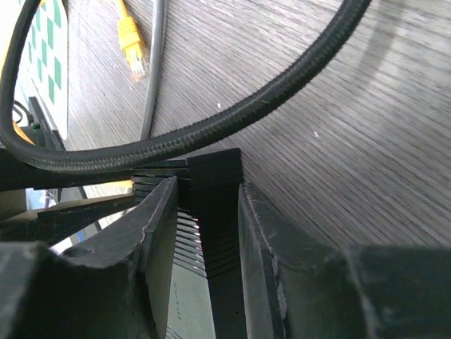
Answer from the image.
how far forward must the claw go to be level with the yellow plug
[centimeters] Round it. Approximately 10 cm.
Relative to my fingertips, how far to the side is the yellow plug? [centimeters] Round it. 5 cm left.
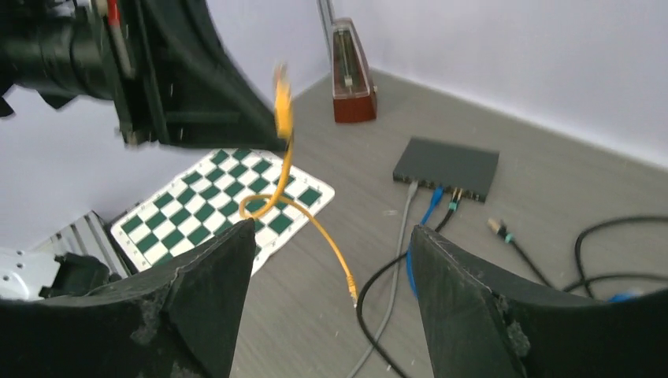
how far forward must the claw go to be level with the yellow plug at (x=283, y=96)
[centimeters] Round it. Approximately 10 cm.
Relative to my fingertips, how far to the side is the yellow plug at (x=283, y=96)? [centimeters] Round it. 3 cm left.
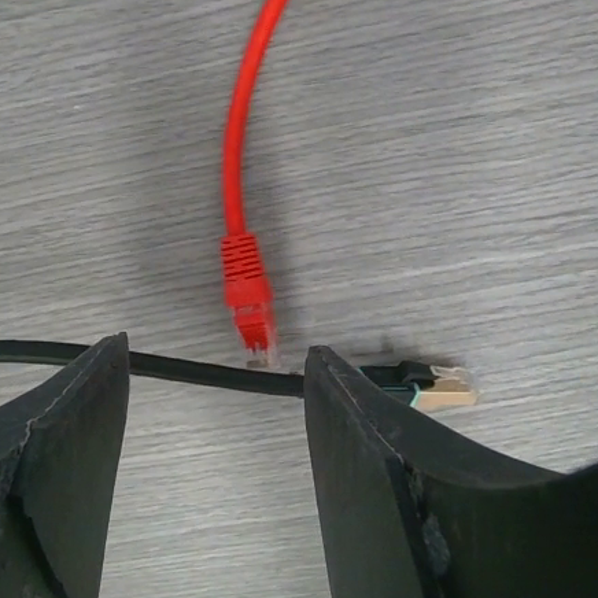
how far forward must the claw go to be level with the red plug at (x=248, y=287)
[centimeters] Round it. Approximately 4 cm.
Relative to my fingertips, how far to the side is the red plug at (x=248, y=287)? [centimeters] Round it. 1 cm right.
